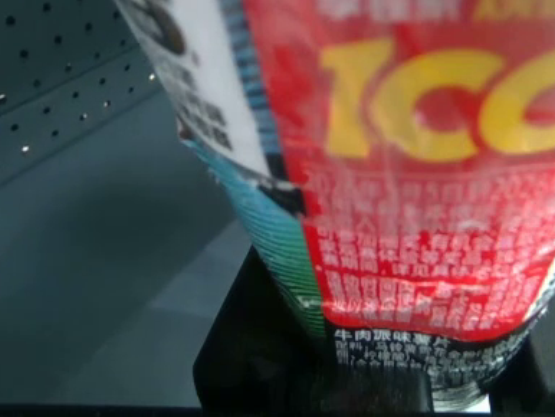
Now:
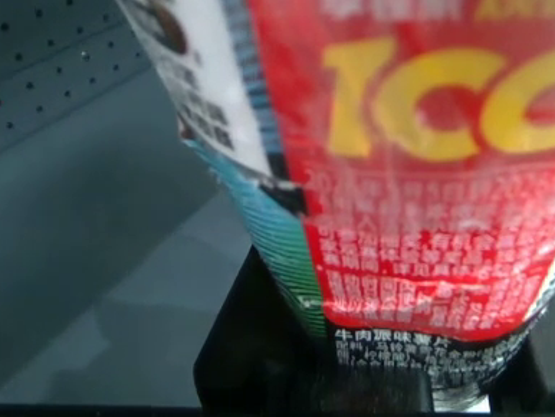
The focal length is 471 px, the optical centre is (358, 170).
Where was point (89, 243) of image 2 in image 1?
[105, 272]
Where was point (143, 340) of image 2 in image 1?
[159, 374]
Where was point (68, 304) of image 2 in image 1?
[84, 336]
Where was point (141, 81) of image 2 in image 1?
[155, 101]
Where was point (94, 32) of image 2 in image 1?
[111, 56]
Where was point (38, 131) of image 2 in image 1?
[52, 155]
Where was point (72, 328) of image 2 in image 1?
[88, 362]
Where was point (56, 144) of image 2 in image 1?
[71, 169]
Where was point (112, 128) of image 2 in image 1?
[127, 152]
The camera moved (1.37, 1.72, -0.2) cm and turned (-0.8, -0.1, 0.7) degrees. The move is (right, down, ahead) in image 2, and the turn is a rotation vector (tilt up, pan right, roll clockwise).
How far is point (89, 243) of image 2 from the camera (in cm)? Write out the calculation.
In image 1: (105, 272)
Lens distortion: small
Without the rotation = (105, 272) rotated by (0.8, 0.1, -0.7) degrees = (108, 268)
Disparity in y = 268 - 243 = 25 px
Pixels from centre = 268 - 170 = 98 px
Depth = (focal length * move down - pixels from centre * move ahead) / disparity = (471 * 1.72 - 98 * (-0.2)) / 25 = (810.12 - (-19.6)) / 25 = 829.72 / 25 = 33.2 cm
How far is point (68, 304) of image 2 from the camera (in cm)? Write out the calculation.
In image 1: (84, 336)
Lens distortion: small
Without the rotation = (84, 336) rotated by (0.8, 0.1, -0.7) degrees = (88, 332)
Disparity in y = 332 - 304 = 28 px
Pixels from centre = 332 - 170 = 162 px
Depth = (focal length * move down - pixels from centre * move ahead) / disparity = (471 * 1.72 - 162 * (-0.2)) / 28 = (810.12 - (-32.4)) / 28 = 842.52 / 28 = 30.1 cm
